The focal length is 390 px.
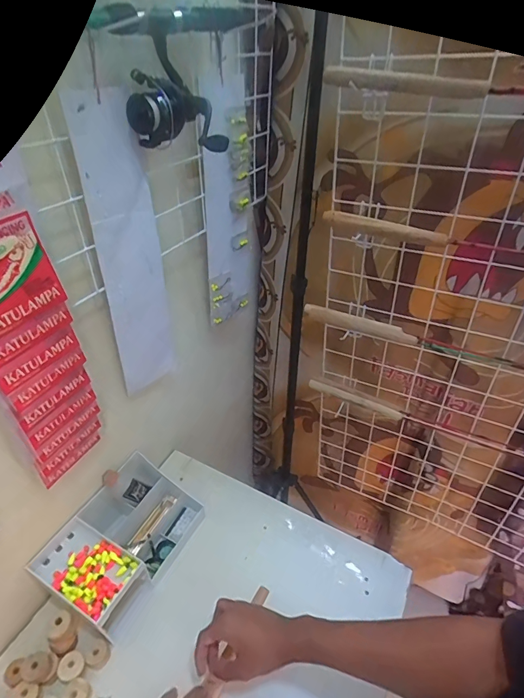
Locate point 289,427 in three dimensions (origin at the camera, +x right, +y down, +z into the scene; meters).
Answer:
(0.069, 0.192, 0.968)

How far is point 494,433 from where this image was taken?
718 millimetres

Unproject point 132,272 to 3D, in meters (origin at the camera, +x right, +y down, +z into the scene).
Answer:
(-0.179, -0.106, 0.546)

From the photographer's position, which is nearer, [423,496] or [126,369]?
[126,369]

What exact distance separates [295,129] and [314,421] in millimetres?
745

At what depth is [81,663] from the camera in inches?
21.37

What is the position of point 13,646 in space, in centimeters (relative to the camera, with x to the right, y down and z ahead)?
(-36.3, 43.6, 57.7)

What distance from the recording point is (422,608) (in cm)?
118.5

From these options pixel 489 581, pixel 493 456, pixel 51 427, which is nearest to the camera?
pixel 51 427

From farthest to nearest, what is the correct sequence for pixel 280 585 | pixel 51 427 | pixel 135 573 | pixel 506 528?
1. pixel 506 528
2. pixel 280 585
3. pixel 135 573
4. pixel 51 427

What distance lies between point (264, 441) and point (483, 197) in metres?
0.884

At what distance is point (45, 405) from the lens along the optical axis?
0.472 meters

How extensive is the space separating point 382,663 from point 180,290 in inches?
24.60

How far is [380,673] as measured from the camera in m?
0.396

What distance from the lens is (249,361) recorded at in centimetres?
107.3

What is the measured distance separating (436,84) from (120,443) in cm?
72.3

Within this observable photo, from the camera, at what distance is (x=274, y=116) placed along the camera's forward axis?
0.722 m

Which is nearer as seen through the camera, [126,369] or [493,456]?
[126,369]

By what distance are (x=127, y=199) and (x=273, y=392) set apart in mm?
696

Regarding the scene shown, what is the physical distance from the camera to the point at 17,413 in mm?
444

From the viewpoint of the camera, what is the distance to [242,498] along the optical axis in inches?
29.31

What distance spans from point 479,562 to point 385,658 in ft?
2.901

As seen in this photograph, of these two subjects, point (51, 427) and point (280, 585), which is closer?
point (51, 427)
